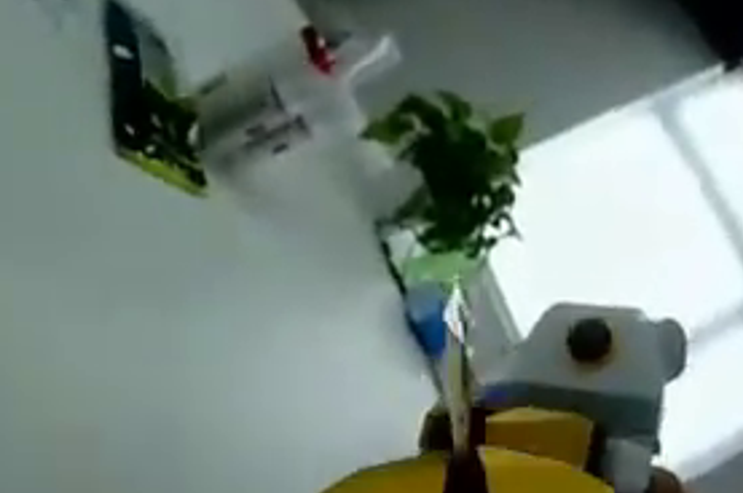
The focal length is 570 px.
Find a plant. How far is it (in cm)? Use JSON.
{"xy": [462, 151], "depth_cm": 118.4}
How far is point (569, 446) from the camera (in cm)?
15.6
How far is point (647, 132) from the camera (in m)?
2.758
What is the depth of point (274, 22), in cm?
97.0
